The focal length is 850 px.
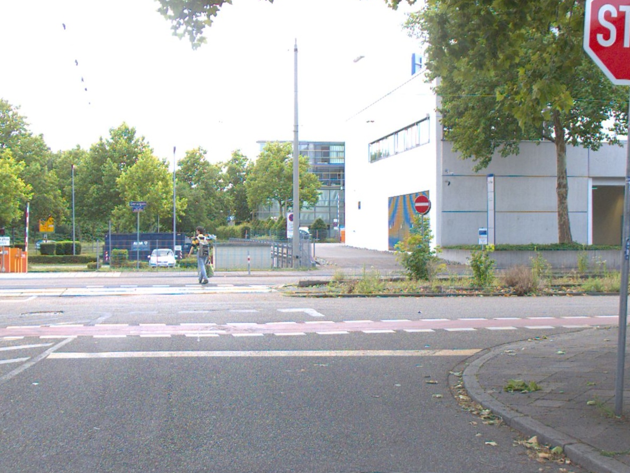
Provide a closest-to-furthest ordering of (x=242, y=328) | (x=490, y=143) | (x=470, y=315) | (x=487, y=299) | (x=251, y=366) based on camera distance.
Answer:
(x=251, y=366) < (x=242, y=328) < (x=470, y=315) < (x=487, y=299) < (x=490, y=143)

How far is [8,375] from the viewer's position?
9.02 m

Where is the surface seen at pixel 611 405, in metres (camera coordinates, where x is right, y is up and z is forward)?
(2.49, -1.36, 7.23)

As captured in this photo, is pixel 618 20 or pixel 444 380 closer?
pixel 618 20

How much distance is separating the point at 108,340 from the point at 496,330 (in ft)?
20.2

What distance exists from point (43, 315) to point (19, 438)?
10.6m

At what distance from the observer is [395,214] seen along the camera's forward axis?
54116mm

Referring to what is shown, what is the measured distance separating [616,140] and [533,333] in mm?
32607

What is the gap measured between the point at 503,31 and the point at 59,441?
7.87 m

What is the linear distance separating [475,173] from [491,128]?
8.76 metres

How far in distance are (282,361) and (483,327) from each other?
196 inches

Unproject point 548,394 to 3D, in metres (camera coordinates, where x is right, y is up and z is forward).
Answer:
(2.20, -1.41, 8.07)

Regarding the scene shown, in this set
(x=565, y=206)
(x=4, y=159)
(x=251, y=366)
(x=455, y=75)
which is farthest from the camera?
(x=4, y=159)

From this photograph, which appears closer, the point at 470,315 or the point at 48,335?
the point at 48,335

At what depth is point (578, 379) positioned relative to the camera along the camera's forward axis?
29.3ft

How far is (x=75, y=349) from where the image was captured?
11.3m

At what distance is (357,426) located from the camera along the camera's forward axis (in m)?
7.05

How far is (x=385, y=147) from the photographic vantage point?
184 feet

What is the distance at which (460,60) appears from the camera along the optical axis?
11.6 metres

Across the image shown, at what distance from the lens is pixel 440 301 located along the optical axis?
65.0ft

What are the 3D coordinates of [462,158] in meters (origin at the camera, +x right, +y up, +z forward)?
(6.66, 3.35, 38.57)

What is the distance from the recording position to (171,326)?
563 inches

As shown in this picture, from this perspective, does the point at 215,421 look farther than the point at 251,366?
No
